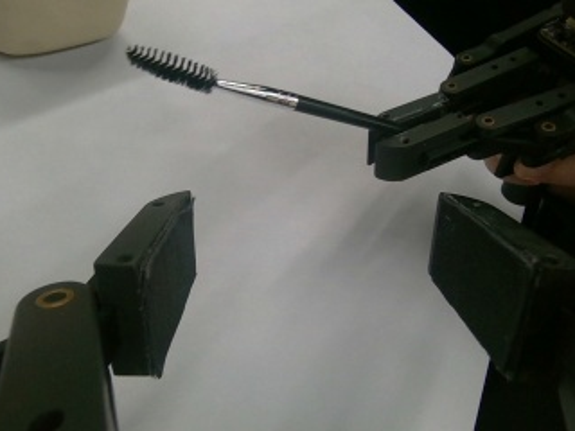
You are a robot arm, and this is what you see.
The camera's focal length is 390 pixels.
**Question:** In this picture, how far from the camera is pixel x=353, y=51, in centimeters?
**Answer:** 35.2

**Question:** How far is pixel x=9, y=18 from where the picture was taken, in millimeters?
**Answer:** 169

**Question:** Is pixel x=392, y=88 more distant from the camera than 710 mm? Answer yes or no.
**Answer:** no

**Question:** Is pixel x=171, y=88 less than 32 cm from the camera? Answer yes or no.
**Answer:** yes

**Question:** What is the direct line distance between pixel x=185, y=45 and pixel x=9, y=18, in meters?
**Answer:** 0.106

